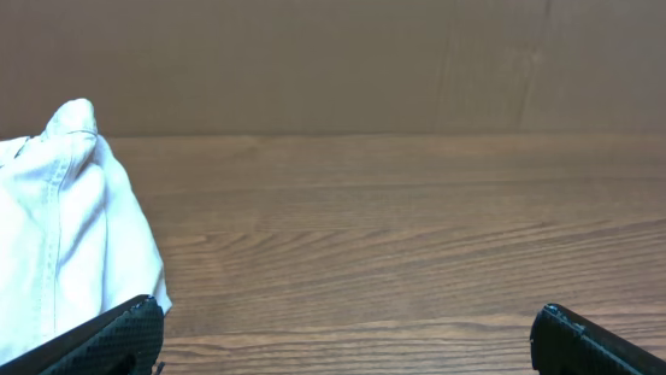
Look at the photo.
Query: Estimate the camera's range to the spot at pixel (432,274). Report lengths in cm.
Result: The distance from the camera to the spot at pixel (432,274) is 35.2 centimetres.
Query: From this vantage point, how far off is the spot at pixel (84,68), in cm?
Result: Seen from the camera, the spot at pixel (84,68) lies at a depth of 55.2 centimetres.
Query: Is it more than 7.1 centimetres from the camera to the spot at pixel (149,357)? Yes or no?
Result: Yes.
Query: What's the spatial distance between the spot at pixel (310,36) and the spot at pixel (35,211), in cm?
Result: The estimated distance from the spot at pixel (35,211) to the spot at pixel (310,36) is 39.1 centimetres.
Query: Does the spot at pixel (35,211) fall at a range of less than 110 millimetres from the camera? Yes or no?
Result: No.
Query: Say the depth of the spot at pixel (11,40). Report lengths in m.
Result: From the viewpoint of this photo, the spot at pixel (11,40) is 0.529 metres away.
